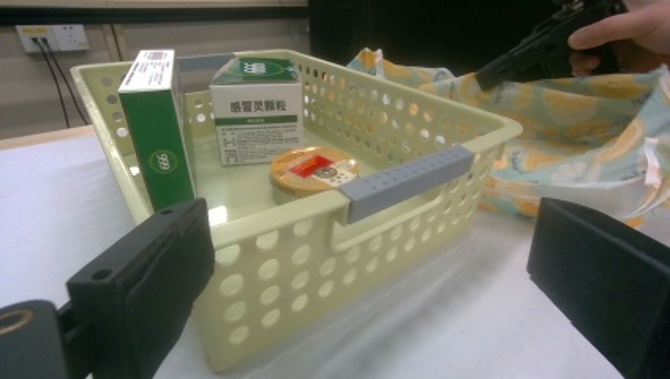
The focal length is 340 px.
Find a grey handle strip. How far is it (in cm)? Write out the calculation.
Position in the image: (406, 182)
Endpoints: (402, 164), (413, 195)
Size in the image = √((413 − 402)² + (195 − 164)²) = 33 px
Actual size ≈ 1.4 cm
Distance = focal length × actual size / size in the image = 340 × 1.4 / 33 = 14.4 cm
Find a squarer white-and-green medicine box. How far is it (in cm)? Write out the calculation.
Position in the image: (258, 119)
Endpoints: (212, 109), (301, 109)
Size in the image = 301 − 212 = 89 px
Actual size ≈ 7.4 cm
Distance = focal length × actual size / size in the image = 340 × 7.4 / 89 = 28.3 cm
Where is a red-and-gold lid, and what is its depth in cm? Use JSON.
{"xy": [315, 172], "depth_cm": 26.5}
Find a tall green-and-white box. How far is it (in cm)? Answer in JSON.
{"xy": [154, 125], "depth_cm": 20.7}
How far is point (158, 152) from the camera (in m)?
0.215
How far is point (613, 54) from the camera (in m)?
0.345
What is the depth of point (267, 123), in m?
0.302
